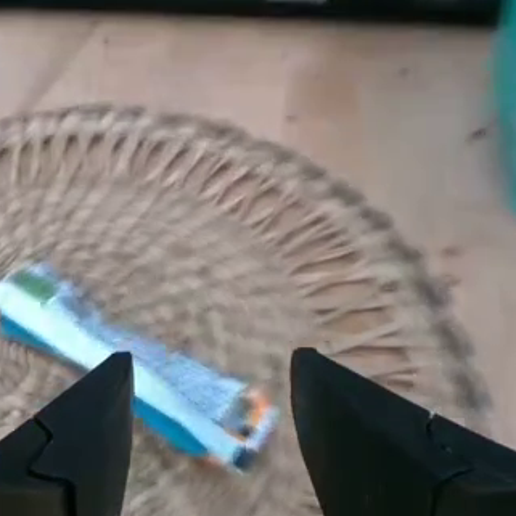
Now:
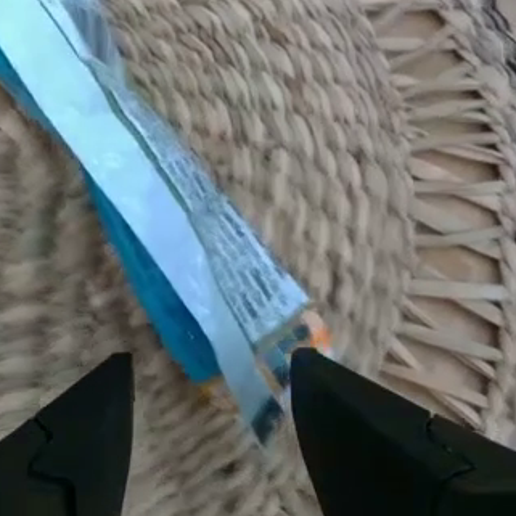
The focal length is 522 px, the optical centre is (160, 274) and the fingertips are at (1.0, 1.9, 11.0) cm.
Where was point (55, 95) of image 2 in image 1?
[67, 343]
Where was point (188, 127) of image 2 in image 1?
[152, 324]
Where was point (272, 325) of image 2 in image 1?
[226, 406]
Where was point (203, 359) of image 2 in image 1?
[194, 442]
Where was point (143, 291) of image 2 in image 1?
[149, 420]
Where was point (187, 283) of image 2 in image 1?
[163, 405]
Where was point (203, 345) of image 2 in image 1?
[186, 433]
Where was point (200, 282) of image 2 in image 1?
[170, 401]
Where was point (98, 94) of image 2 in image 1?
[88, 334]
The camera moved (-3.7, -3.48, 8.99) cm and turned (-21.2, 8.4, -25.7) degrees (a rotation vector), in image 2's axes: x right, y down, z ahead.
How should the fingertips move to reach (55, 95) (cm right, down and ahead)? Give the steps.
In image 1: (67, 343)
Lens distortion: small
Corrected for the turn = (67, 343) rotated by (21.2, -8.4, 25.7) degrees = (5, 82)
Parallax in x = 5 - 55 = -50 px
Pixels from centre = 5 - 160 = -155 px
Depth = (focal length · move right - pixels from centre · move ahead) / parallax = (522 · (-3.7) - (-155) · 8.99) / (-50) = (-1931.4 - (-1393.45)) / (-50) = -537.95 / (-50) = 10.8 cm
Right of the camera = (x - centre x) · depth / focal length = (55 - 160) · 10.8 / 522 = -2.2 cm
Down from the camera = (y - centre y) · depth / focal length = (95 - 274) · 10.8 / 522 = -3.7 cm
From the fingertips = (right, down, depth) - fingertips = (-2.2, -3.7, 10.8) - (1.0, 1.9, 11.0) = (-3.2, -5.6, -0.2) cm
Between the fingers? no
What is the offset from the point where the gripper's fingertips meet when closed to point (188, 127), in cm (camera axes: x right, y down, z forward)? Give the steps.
In image 1: (152, 324)
Lens distortion: small
Corrected for the turn = (152, 324) rotated by (21.2, -8.4, 25.7) degrees = (97, 106)
Parallax in x = 97 - 188 = -91 px
Pixels from centre = 97 - 160 = -63 px
Depth = (focal length · move right - pixels from centre · move ahead) / parallax = (522 · (-3.7) - (-63) · 8.99) / (-91) = (-1931.4 - (-566.37)) / (-91) = -1365.03 / (-91) = 15.0 cm
Right of the camera = (x - centre x) · depth / focal length = (188 - 160) · 15.0 / 522 = 0.8 cm
Down from the camera = (y - centre y) · depth / focal length = (127 - 274) · 15.0 / 522 = -4.2 cm
From the fingertips = (right, down, depth) - fingertips = (0.8, -4.2, 15.0) - (1.0, 1.9, 11.0) = (-0.2, -6.1, 4.0) cm
Between the fingers? no
